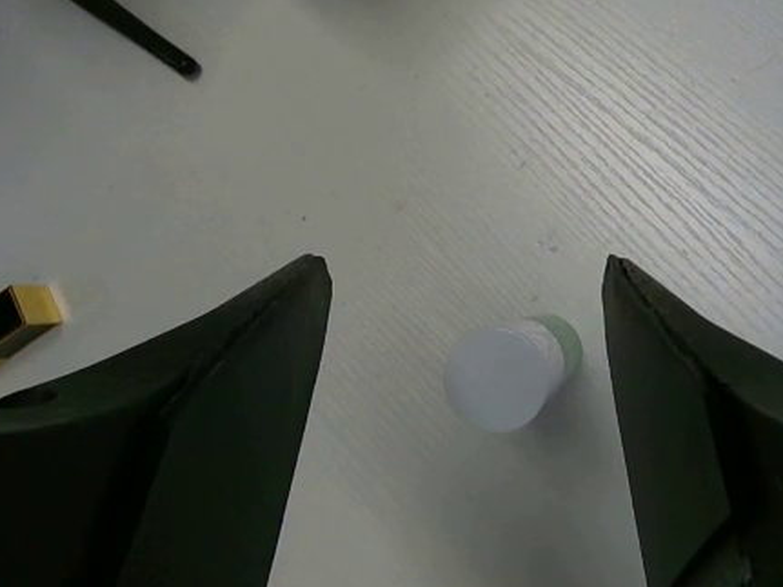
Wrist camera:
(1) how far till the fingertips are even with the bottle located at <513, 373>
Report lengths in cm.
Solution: 0.6 centimetres
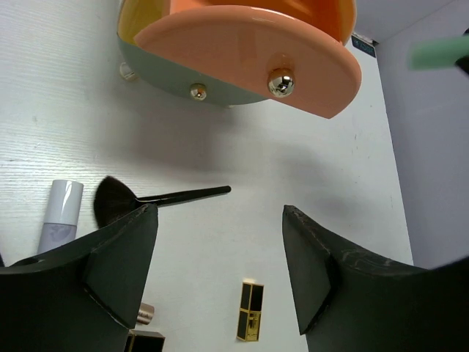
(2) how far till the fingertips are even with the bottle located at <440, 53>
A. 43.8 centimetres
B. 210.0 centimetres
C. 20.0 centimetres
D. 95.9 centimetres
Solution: C
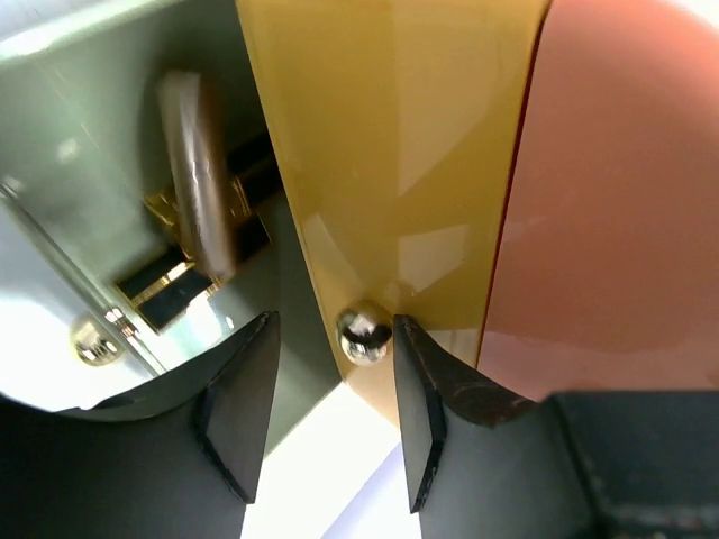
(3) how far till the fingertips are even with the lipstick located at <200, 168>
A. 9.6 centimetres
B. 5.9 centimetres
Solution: B
